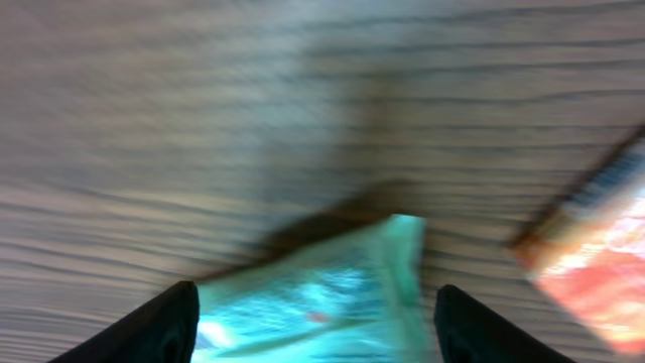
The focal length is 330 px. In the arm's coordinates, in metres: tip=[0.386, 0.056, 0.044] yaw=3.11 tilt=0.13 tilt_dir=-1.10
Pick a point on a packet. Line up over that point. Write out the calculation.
Packet: at (320, 308)
Spot straight below the gripper: (327, 223)
Offset right in the picture ≈ -0.002 m
Offset up in the picture ≈ -0.035 m
Picture right, in the arm's axes = (cos(yaw), sin(yaw)) = (cos(3.11), sin(3.11)) = (-1.000, 0.032)
Picture up, in the arm's axes = (-sin(yaw), cos(yaw)) = (-0.032, -1.000)
Move = offset right × picture right + offset up × picture up = -0.002 × (-1.000, 0.032) + (-0.035) × (-0.032, -1.000) = (0.003, 0.035) m
Target = tip + move = (0.386, 0.056) + (0.003, 0.035) = (0.389, 0.091) m
Distance to move = √(0.003² + 0.035²) = 0.035 m
Lined up already (within 0.02 m)? 0.035 ≥ 0.02, so no
